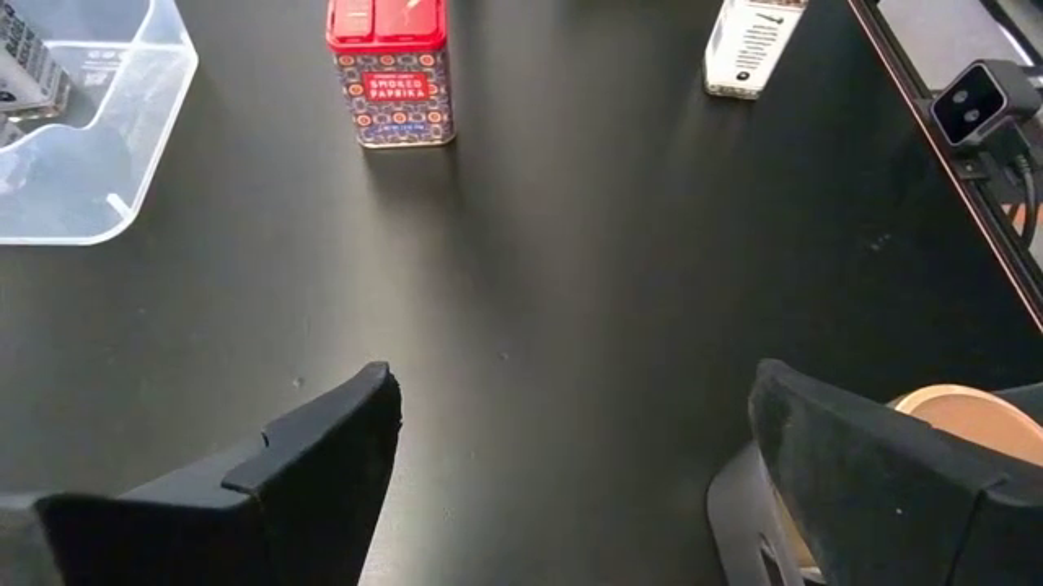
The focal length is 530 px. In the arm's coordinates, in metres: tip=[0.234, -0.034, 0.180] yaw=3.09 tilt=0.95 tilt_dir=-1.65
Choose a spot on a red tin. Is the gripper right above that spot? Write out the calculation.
Red tin: at (388, 74)
Spot straight below the gripper: (535, 538)
Offset right in the picture ≈ -0.087 m
Offset up in the picture ≈ 0.235 m
Picture right, in the arm's axes = (cos(yaw), sin(yaw)) = (cos(3.09), sin(3.09)) = (-0.999, 0.052)
Picture up, in the arm's axes = (-sin(yaw), cos(yaw)) = (-0.052, -0.999)
Move = offset right · picture right + offset up · picture up = -0.087 · (-0.999, 0.052) + 0.235 · (-0.052, -0.999) = (0.075, -0.239) m
New position = tip + move = (0.234, -0.034) + (0.075, -0.239) = (0.309, -0.273) m
Length of the move = √(0.075² + (-0.239)²) = 0.250 m
Lined up (within 0.02 m)? 0.250 ≥ 0.02, so no
